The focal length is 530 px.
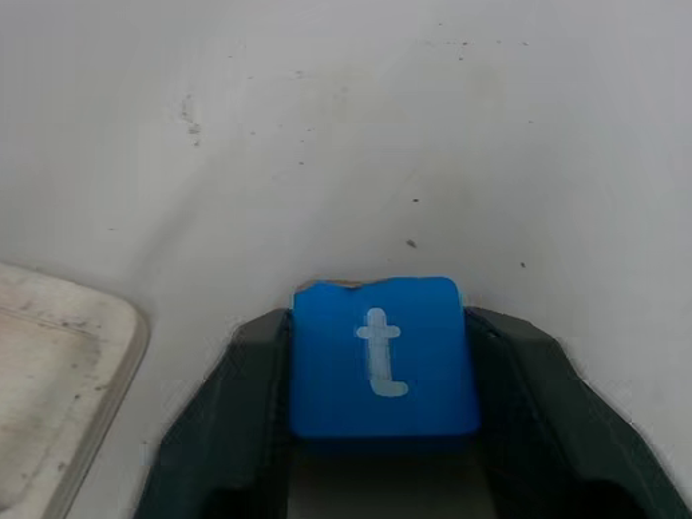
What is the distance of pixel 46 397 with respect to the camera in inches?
3.82

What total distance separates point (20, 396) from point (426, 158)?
0.336 feet

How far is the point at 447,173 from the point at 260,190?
0.149 feet

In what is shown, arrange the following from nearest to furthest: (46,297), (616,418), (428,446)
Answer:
1. (616,418)
2. (428,446)
3. (46,297)

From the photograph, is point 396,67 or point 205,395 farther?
point 396,67

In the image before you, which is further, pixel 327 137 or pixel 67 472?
pixel 327 137

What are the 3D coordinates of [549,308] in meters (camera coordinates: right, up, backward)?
(0.042, -0.010, -0.109)

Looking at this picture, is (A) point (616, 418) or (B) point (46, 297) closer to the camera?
(A) point (616, 418)

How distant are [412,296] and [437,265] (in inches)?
0.86

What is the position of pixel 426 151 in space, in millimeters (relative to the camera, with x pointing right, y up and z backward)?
(20, 27, -133)

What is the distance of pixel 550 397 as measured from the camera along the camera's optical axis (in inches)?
2.69

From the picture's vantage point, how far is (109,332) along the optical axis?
10.4cm

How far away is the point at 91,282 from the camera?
11.3cm

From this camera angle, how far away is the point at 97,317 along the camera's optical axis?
106 mm

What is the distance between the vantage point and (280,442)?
0.231 ft

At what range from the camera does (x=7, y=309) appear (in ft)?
0.35

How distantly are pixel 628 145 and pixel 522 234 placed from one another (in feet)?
0.12

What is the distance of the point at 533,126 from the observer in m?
0.14

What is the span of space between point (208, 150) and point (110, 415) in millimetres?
71

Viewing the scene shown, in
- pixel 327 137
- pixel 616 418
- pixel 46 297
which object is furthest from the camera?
pixel 327 137

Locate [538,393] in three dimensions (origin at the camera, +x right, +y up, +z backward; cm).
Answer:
(2.5, -1.8, -6.9)

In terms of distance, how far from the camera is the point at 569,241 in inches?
4.60

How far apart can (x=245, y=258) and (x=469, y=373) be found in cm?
5.5
